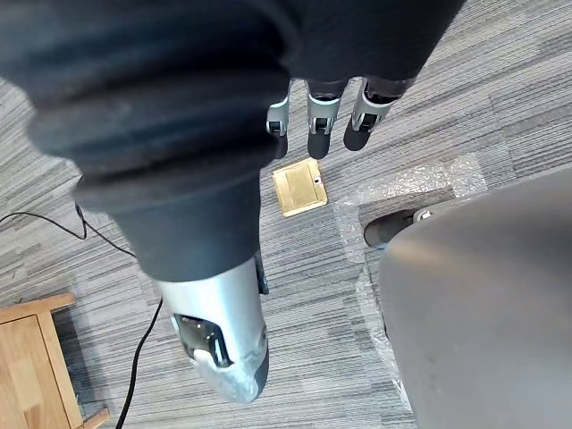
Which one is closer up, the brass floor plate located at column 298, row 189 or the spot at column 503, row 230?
the spot at column 503, row 230

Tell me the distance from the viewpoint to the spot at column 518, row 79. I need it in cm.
50 cm

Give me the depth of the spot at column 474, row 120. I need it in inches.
21 in

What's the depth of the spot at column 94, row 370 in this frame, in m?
0.82 m

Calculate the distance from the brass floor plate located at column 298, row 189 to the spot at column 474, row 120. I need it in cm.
37 cm

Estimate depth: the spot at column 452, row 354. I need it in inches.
4 in

